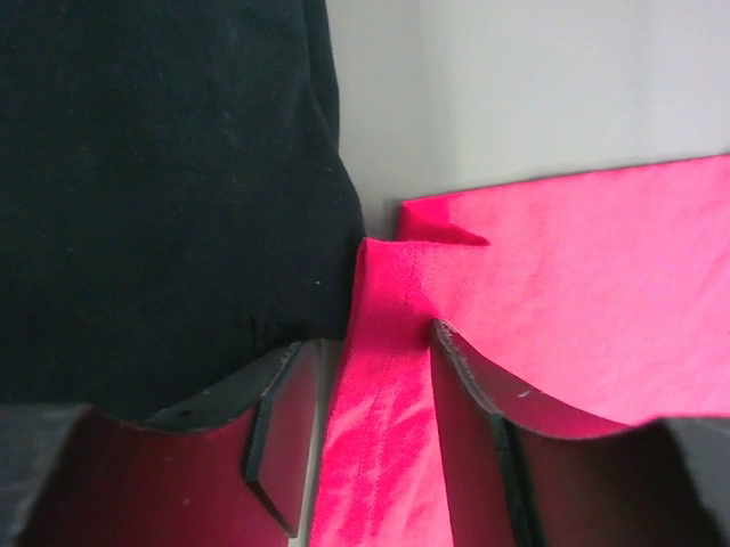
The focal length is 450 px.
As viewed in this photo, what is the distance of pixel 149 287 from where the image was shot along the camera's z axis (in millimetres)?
129

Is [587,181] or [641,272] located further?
[641,272]

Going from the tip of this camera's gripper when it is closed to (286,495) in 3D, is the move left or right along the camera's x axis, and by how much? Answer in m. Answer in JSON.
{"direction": "left", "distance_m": 0.019}

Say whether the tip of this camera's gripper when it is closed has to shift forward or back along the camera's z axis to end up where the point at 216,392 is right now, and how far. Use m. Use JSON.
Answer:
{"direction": "back", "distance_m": 0.062}

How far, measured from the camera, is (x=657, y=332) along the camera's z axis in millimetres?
245

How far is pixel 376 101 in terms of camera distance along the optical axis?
153mm

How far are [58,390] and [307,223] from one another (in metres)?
0.086

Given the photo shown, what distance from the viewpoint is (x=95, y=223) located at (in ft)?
0.397

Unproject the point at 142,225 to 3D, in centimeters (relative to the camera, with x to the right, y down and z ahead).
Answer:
(-6.5, -1.4, 12.6)

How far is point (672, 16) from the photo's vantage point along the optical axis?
208 millimetres

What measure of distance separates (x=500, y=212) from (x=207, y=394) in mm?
138

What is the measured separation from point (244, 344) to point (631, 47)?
8.28 inches

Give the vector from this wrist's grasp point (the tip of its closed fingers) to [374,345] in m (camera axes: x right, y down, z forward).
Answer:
(0.000, 0.007, 0.011)

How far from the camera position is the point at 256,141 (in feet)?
0.446

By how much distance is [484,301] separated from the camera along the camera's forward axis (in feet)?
0.616

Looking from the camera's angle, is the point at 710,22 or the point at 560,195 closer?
the point at 560,195

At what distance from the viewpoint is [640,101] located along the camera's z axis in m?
0.208

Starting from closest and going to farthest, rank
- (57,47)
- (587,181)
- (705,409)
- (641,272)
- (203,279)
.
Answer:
(57,47) → (203,279) → (587,181) → (641,272) → (705,409)

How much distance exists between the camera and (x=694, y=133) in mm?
230

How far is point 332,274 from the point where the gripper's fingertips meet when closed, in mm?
24

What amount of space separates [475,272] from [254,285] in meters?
0.087

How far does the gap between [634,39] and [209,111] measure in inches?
7.52

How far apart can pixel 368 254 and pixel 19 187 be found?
0.311ft

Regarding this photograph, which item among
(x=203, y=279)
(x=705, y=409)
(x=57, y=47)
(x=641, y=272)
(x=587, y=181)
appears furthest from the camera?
(x=705, y=409)

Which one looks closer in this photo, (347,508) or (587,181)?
(347,508)

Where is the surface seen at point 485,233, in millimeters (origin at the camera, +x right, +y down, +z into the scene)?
(47, -17, 181)

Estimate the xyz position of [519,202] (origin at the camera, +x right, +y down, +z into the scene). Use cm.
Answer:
(6.2, -3.0, 18.6)
